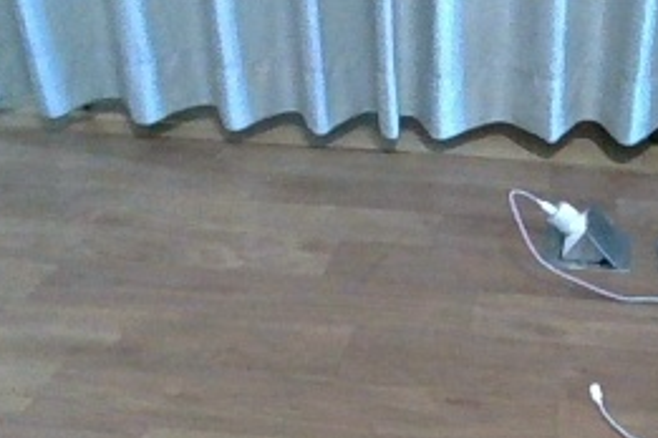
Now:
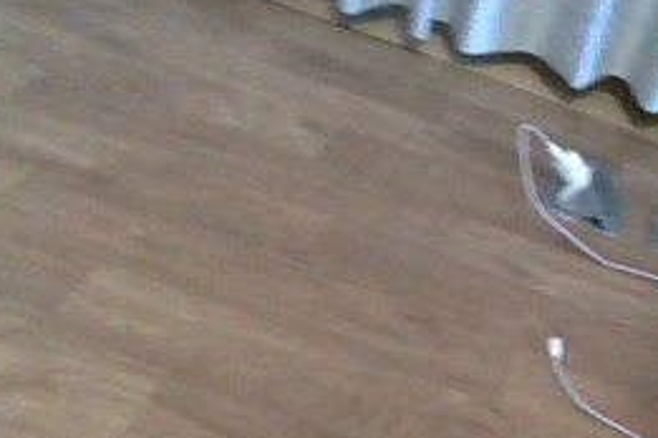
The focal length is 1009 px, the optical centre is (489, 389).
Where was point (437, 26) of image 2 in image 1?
[406, 122]
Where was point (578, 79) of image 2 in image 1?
[553, 133]
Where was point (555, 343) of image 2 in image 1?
[595, 389]
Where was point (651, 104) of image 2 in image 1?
[628, 137]
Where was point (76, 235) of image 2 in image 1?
[119, 407]
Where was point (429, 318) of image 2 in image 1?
[468, 397]
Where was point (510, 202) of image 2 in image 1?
[518, 267]
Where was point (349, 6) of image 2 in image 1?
[319, 127]
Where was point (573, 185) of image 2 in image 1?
[573, 234]
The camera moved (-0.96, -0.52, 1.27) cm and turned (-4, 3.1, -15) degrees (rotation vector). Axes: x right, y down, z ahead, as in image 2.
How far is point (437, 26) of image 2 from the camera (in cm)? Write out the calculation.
Match in image 1: (406, 122)
Lens distortion: small
Corrected for the turn = (406, 122) rotated by (4, -3.1, 15) degrees = (432, 25)
Parallax in x = 432 - 437 = -5 px, too small to triangulate
Depth by eye: about 172.9 cm
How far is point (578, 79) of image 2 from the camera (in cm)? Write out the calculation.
Match in image 1: (553, 133)
Lens distortion: small
Corrected for the turn = (553, 133) rotated by (4, -3.1, 15) degrees = (574, 77)
Parallax in x = 574 - 578 = -4 px, too small to triangulate
Depth by eye: about 172.1 cm
